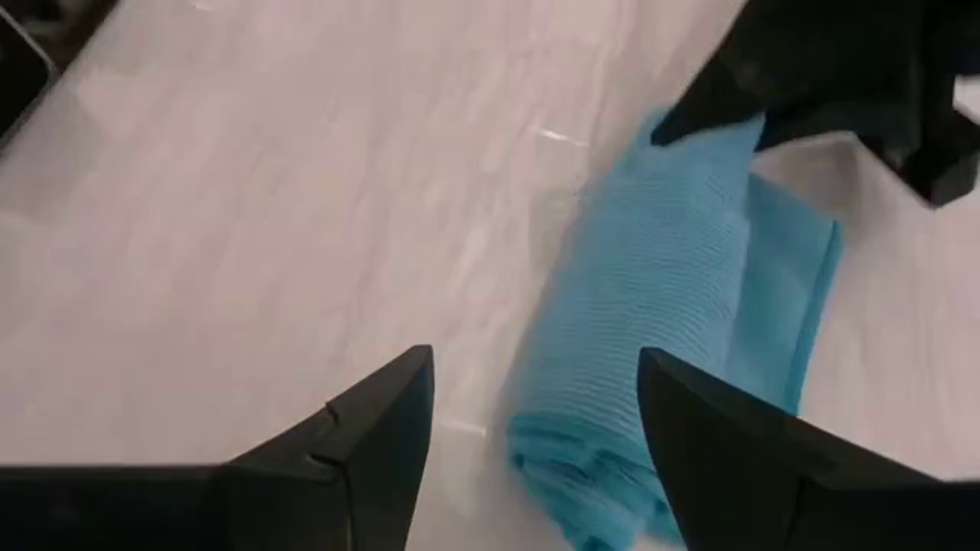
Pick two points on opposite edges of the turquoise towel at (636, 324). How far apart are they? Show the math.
Physical size: about 9.7 cm
Opposite edges: (545, 299), (805, 371)
Apparent size = sqrt((805 - 545)^2 + (371 - 299)^2) = 270 px
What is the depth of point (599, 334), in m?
0.146
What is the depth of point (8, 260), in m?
0.155
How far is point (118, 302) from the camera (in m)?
0.157
